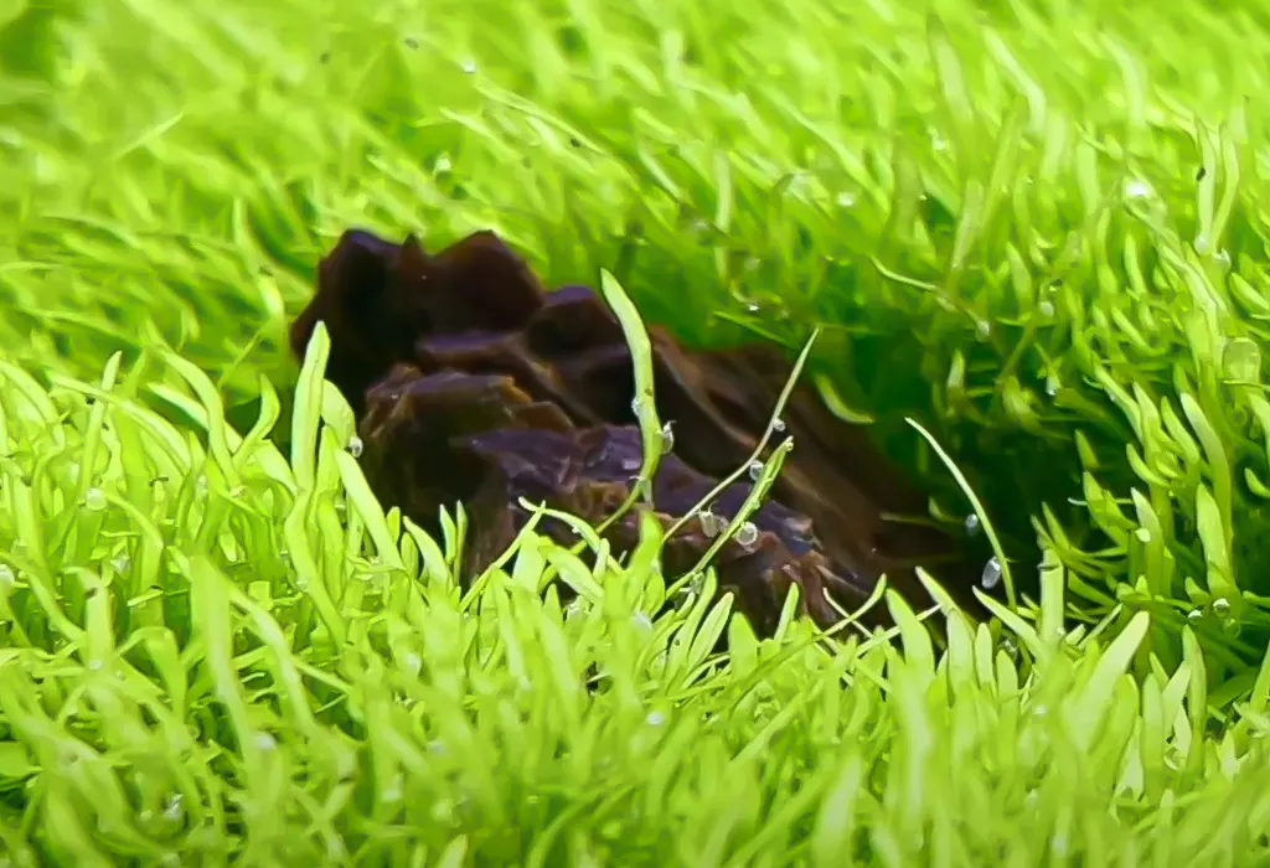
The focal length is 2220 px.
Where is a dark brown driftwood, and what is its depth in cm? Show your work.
Pixel: (576, 434)
Edges: (306, 313), (971, 577)
Size in pixels = √((971 − 306)² + (577 − 313)²) = 715 px
Actual size ≈ 7.0 cm
Depth = focal length × actual size ÷ size in pixels = 2220 × 7.0 ÷ 715 = 21.7 cm
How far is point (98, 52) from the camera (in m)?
0.274
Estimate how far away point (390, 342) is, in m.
0.225
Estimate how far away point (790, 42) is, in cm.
26.8
